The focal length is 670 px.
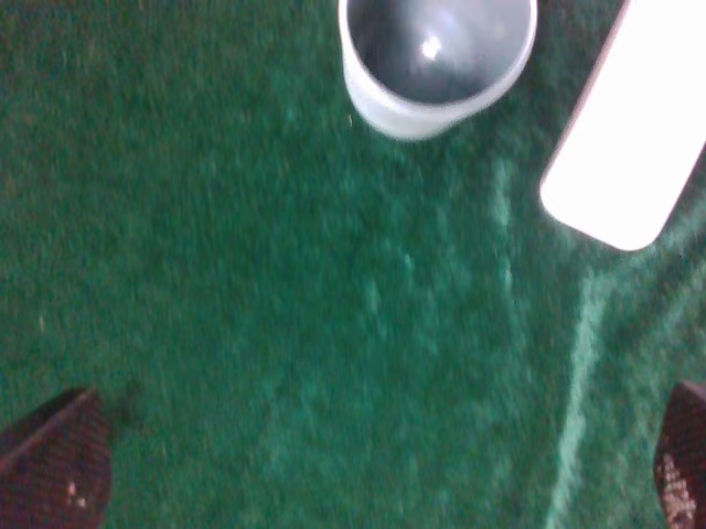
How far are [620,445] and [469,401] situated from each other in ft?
0.28

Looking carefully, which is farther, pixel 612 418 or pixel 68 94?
pixel 612 418

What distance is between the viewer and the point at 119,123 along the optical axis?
33.8cm

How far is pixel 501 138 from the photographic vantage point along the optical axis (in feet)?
1.14

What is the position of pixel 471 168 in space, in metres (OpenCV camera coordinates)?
(0.058, -0.052, 0.348)

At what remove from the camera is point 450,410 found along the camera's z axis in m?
0.36

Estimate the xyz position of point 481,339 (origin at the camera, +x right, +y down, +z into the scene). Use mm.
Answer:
(65, 38, 357)

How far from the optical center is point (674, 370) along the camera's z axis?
36.4 cm

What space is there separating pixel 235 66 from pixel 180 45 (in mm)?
29

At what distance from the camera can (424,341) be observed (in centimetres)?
35.6

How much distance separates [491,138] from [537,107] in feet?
0.09

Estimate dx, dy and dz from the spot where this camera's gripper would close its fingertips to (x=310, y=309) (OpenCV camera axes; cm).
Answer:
(-2.9, -0.9, 22.8)

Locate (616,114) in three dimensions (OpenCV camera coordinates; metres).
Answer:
(0.125, -0.075, 0.329)

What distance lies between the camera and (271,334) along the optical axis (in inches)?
13.85

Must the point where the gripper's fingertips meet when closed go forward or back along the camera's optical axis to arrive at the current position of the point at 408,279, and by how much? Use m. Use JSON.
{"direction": "forward", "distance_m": 0.228}

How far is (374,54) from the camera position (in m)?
0.34

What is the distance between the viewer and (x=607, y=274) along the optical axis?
357 mm

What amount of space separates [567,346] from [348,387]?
119 mm

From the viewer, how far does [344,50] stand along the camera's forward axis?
0.809 ft

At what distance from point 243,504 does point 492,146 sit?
0.756ft

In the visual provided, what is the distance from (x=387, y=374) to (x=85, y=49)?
224mm

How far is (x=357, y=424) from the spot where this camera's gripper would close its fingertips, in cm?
24.1

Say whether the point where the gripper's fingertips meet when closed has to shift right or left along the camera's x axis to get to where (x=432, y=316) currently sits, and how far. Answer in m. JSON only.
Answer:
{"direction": "right", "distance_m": 0.036}
